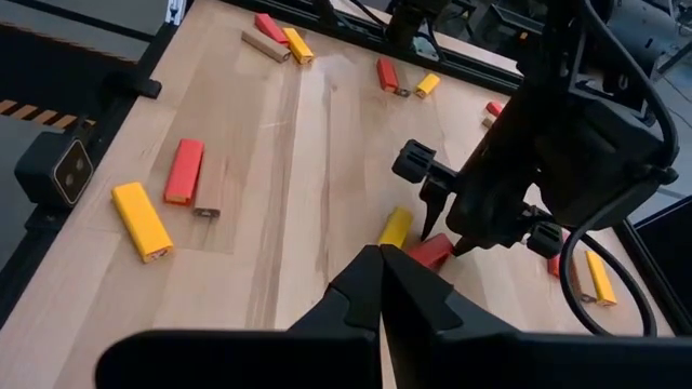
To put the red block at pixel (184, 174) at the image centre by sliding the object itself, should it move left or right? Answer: Right
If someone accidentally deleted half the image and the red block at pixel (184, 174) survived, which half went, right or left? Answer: Right
